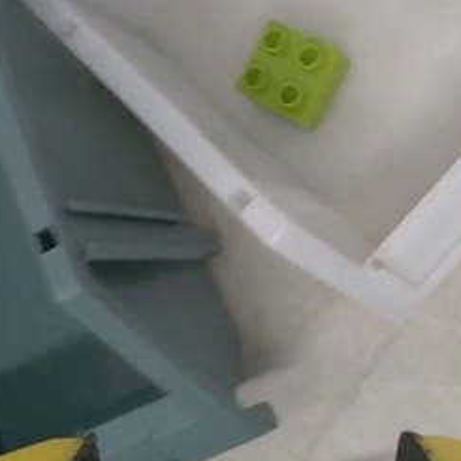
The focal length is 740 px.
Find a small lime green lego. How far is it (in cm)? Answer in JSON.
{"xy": [294, 72], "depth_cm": 29.2}
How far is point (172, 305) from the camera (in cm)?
26.5
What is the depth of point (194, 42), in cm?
32.6
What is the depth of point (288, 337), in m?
0.30
